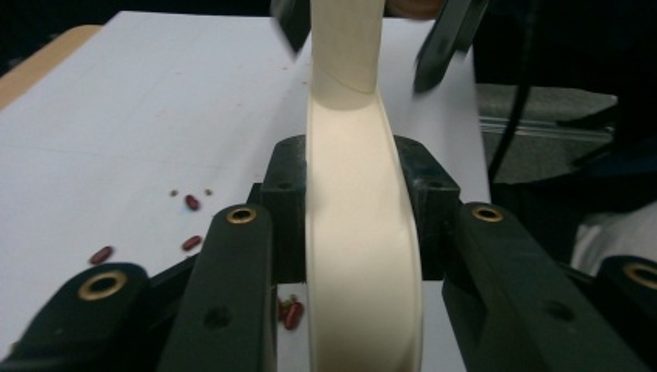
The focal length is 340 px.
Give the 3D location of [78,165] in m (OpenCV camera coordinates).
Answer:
(-0.229, -0.019, 0.305)

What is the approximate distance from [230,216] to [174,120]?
0.302 meters

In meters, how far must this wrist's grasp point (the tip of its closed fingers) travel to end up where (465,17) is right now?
0.078

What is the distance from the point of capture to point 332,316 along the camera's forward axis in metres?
0.071

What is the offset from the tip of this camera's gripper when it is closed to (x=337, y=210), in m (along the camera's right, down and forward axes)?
(-0.003, 0.010, -0.025)

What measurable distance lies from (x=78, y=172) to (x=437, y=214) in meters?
0.331

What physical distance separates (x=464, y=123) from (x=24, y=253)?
14.60 inches

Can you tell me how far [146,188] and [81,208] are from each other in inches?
2.05

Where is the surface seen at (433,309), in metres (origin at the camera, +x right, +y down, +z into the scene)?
(0.064, 0.075, 0.205)

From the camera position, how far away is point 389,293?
0.072 metres

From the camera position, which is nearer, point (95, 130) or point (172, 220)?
point (172, 220)

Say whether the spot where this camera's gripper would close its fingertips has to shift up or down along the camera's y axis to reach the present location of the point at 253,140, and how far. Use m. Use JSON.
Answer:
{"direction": "up", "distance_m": 0.038}

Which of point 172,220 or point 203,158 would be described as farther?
point 203,158

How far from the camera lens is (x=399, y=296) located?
7.2cm

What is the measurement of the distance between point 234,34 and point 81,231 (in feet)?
1.027

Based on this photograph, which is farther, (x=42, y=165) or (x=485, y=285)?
(x=42, y=165)

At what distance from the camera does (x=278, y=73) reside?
38.0cm

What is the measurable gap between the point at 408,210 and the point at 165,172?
26.5 cm

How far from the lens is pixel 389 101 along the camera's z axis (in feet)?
1.098

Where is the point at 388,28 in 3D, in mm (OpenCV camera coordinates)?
(76, -202, 429)

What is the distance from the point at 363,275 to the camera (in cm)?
7.3

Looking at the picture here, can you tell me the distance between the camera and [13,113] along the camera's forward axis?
14.14 inches

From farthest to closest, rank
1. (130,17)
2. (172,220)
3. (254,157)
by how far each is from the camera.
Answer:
(130,17), (254,157), (172,220)

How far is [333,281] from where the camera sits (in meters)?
0.073

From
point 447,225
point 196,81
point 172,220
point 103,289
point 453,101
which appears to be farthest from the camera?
point 196,81

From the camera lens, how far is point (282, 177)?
0.286 feet

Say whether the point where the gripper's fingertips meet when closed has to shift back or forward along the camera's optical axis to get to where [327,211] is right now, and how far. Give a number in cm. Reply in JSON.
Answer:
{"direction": "back", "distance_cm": 2.6}
